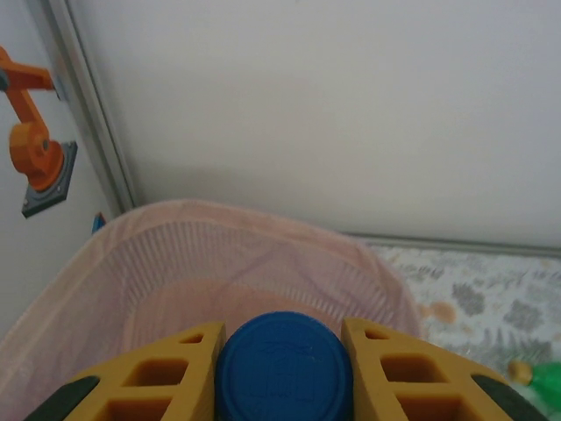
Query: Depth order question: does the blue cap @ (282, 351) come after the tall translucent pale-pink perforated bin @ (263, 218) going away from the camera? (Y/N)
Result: N
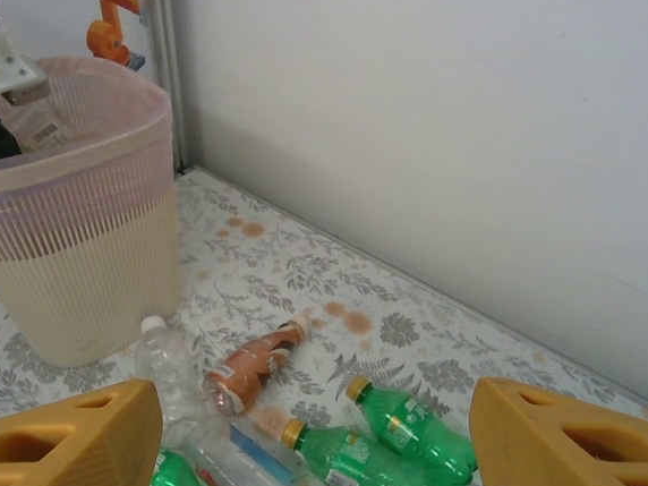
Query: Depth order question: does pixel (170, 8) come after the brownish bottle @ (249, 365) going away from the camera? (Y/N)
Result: Y
